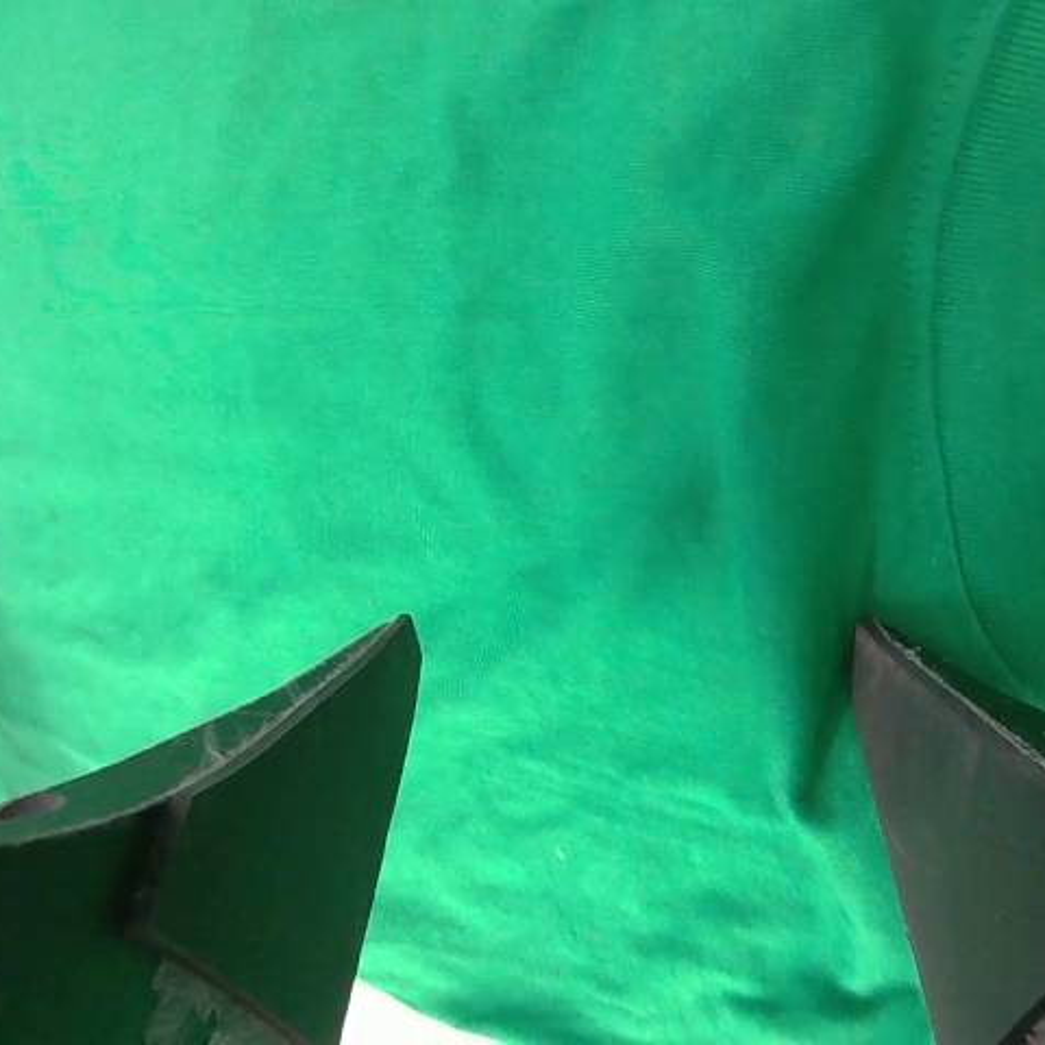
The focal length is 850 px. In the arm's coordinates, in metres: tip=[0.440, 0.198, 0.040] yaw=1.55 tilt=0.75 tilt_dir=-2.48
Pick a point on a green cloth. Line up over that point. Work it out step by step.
Green cloth: pixel (638, 342)
Spot straight below the gripper: (685, 603)
Error right in the image ~ -0.008 m
Error up in the image ~ 0.050 m
Image right, in the arm's axes = (cos(yaw), sin(yaw)) = (cos(1.55), sin(1.55)) = (0.021, 1.000)
Image up, in the arm's axes = (-sin(yaw), cos(yaw)) = (-1.000, 0.021)
Move = error right * image right + error up * image up = -0.008 * (0.021, 1.000) + 0.050 * (-1.000, 0.021) = (-0.050, -0.007) m
New position = tip + move = (0.440, 0.198) + (-0.050, -0.007) = (0.390, 0.191) m
Distance to move = sqrt((-0.050)**2 + (-0.007)**2) = 0.050 m
Lined up to begin with (within 0.02 m)? 0.050 >= 0.02, so no
